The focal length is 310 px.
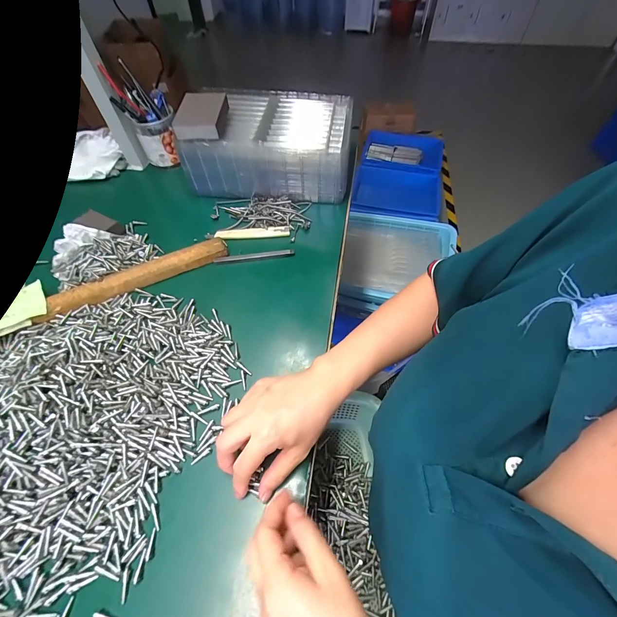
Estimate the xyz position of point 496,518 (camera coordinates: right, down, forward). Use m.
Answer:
(0.100, 0.112, 0.164)

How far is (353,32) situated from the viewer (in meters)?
2.111

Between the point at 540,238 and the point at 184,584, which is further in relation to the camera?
the point at 184,584

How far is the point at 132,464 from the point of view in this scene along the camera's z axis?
1.041ft

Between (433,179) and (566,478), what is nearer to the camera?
(566,478)

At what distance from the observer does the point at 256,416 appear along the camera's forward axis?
11.49 inches

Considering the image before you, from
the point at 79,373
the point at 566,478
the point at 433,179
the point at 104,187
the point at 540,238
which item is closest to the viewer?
the point at 566,478

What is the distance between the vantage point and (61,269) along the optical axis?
46.4 cm

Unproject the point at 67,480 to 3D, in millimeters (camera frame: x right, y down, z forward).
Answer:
(-238, 170, 304)

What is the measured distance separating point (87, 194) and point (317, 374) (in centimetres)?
60.3

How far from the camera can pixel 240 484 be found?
28.8cm

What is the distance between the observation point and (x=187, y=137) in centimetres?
46.9

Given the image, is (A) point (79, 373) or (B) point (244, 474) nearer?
(B) point (244, 474)

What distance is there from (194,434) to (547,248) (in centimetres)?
36.4

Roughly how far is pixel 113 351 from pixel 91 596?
0.235m

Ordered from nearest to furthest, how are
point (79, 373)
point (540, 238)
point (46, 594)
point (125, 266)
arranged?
1. point (540, 238)
2. point (46, 594)
3. point (79, 373)
4. point (125, 266)

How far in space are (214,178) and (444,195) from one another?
58.97 inches

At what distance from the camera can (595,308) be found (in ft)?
0.474

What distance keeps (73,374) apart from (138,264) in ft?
0.600

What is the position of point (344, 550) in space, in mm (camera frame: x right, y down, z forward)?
(44, 295, 374)

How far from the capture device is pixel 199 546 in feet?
0.950

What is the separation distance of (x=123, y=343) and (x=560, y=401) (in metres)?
0.432

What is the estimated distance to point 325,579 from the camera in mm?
215
